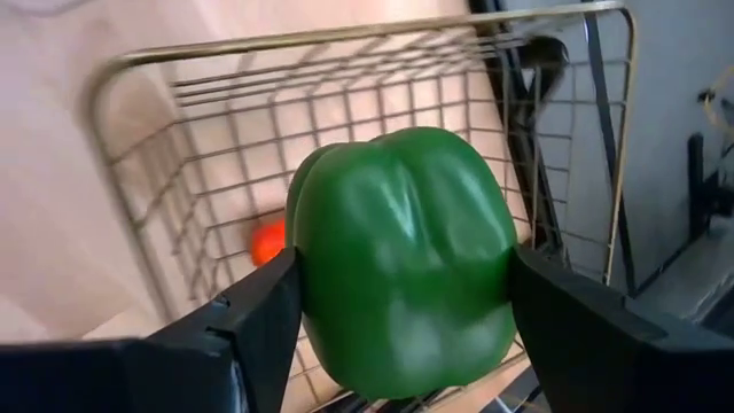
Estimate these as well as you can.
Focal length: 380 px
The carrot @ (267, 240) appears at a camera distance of 25.1 cm.
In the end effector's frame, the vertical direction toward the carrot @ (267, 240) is down.
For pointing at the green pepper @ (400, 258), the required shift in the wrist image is up.
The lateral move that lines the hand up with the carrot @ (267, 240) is 7.7 cm left.
